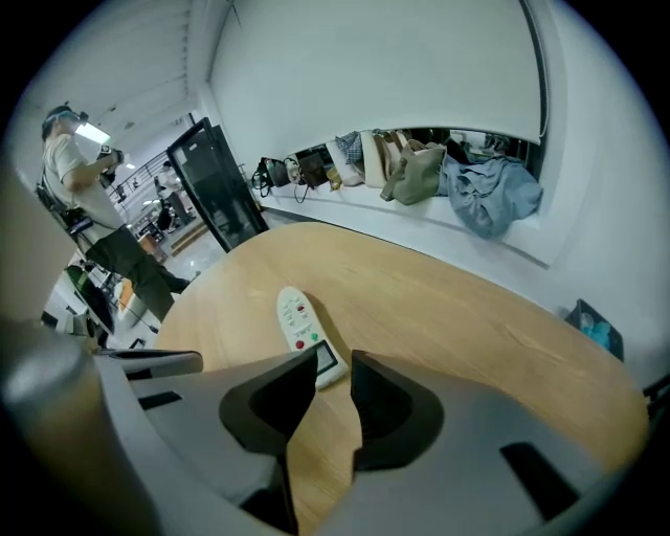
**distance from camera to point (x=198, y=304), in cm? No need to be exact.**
about 27 cm

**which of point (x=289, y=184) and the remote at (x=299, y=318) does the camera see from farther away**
point (x=289, y=184)

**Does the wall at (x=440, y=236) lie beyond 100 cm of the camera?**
no

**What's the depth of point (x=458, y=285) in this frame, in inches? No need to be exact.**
about 7 in

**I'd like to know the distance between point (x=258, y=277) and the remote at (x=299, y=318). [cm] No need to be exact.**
about 16 cm

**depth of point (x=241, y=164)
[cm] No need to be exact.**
about 223 cm

